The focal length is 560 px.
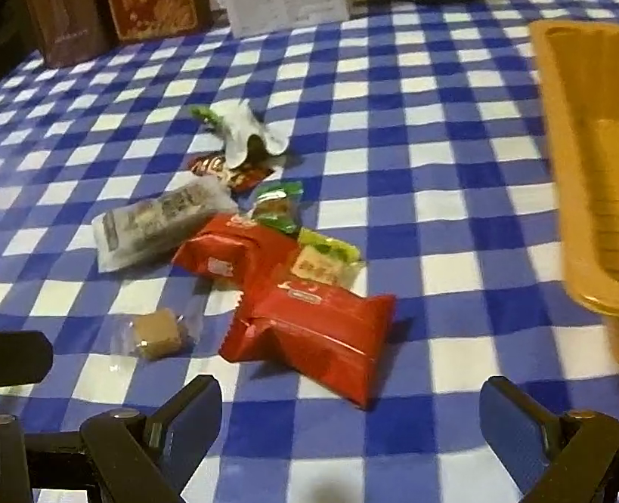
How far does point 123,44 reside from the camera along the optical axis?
2.134ft

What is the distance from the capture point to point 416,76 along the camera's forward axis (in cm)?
44.4

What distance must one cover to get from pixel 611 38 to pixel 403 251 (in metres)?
0.212

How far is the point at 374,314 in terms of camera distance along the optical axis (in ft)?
0.749

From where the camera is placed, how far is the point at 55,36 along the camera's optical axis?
24.14 inches

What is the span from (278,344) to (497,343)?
92 mm

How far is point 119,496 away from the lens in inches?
2.69

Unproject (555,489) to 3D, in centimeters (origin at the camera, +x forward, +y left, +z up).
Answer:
(6.7, -3.3, -3.3)

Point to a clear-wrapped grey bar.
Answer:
[159, 219]

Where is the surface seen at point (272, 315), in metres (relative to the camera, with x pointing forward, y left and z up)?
(0.225, 0.015, -0.025)

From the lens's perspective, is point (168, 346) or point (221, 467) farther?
point (168, 346)

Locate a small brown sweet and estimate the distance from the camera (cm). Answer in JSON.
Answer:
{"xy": [156, 332], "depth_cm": 25.9}

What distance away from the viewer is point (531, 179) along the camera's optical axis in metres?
0.313

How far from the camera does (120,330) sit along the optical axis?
0.906ft

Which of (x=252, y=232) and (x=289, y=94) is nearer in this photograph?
(x=252, y=232)

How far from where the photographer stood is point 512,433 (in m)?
0.105

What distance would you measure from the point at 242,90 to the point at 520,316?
0.334 metres

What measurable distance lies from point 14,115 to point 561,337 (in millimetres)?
567

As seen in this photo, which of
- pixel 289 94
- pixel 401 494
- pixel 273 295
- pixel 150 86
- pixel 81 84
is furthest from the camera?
pixel 81 84

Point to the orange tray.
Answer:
[586,151]
